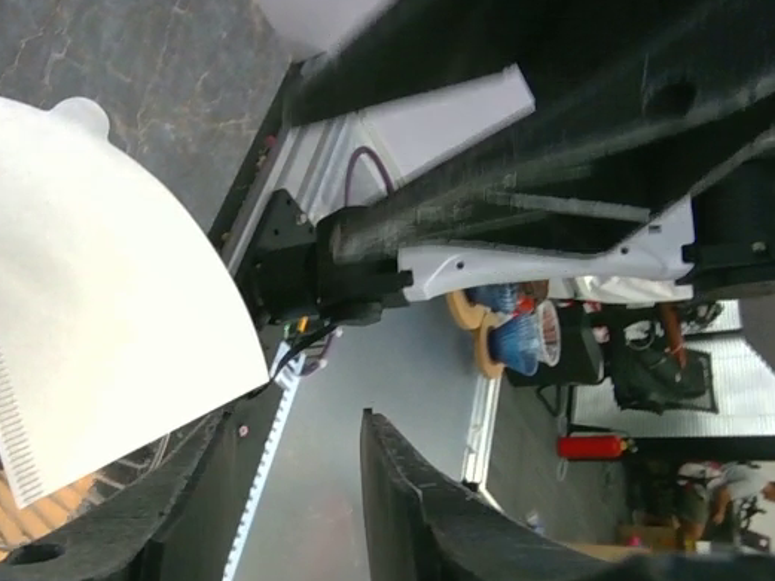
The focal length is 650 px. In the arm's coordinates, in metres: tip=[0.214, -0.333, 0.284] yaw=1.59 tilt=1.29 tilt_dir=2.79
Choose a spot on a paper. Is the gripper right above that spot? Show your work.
Paper: at (115, 349)
Going straight down, the gripper lands at: (95, 441)
Gap right in the image ≈ 0.003 m
Gap up in the image ≈ 0.028 m
Image right, in the arm's axes = (cos(yaw), sin(yaw)) = (cos(1.59), sin(1.59)) = (-0.019, 1.000)
Image up, in the arm's axes = (-sin(yaw), cos(yaw)) = (-1.000, -0.019)
Move = gap right * image right + gap up * image up = 0.003 * (-0.019, 1.000) + 0.028 * (-1.000, -0.019) = (-0.028, 0.002) m
Goal = tip + move = (0.214, -0.333) + (-0.028, 0.002) = (0.186, -0.331) m
Distance to move = sqrt((-0.028)^2 + 0.002^2) = 0.028 m
Lined up (within 0.02 m)? 0.028 >= 0.02, so no
